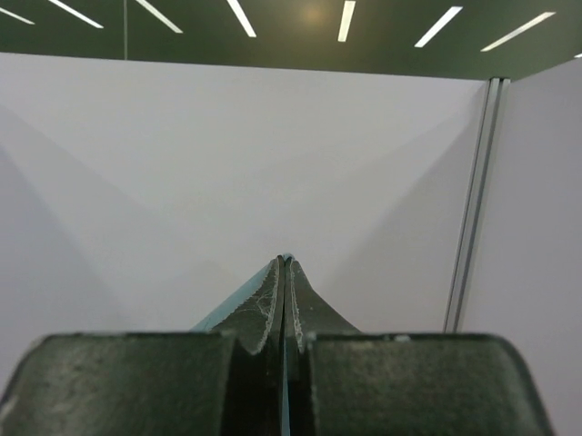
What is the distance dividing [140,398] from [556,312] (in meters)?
0.647

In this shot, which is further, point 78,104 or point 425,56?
point 425,56

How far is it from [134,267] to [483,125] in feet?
2.700

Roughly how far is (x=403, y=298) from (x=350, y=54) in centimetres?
214.0

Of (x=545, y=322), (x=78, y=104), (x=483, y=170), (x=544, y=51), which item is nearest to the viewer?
(x=545, y=322)

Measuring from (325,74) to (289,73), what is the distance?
0.073 m

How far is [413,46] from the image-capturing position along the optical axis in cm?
240.2

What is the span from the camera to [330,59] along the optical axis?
8.175ft

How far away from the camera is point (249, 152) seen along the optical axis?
30.16 inches

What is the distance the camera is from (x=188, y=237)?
813mm

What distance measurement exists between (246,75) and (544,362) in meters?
0.732

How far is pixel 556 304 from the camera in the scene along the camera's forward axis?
0.521 m

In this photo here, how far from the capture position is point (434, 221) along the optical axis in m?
0.754

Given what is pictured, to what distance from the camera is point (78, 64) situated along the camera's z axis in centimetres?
76.4

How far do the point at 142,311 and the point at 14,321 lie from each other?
35.0 cm

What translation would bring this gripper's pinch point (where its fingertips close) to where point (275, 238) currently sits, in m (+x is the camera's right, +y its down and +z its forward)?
(-0.030, 0.023, 0.646)

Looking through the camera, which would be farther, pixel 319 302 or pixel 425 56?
pixel 425 56

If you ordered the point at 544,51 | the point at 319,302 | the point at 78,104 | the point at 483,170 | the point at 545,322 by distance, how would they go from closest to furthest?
the point at 319,302, the point at 545,322, the point at 483,170, the point at 78,104, the point at 544,51

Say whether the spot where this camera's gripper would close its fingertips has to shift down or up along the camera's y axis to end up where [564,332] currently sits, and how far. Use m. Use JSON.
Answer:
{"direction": "down", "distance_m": 0.142}

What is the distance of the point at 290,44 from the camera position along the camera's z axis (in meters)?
2.462

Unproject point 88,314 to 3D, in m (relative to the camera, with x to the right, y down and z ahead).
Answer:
(-0.498, 0.238, 0.873)

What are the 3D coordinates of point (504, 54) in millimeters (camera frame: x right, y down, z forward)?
(1448, -1105, 2366)

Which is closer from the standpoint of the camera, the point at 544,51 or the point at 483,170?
the point at 483,170

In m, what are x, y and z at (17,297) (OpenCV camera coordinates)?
(-0.682, 0.198, 0.882)

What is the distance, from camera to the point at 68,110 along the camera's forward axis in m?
0.782

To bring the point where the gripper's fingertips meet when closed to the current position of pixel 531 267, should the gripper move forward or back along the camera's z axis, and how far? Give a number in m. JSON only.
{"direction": "forward", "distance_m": 0.428}

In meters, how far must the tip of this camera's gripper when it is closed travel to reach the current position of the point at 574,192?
0.553
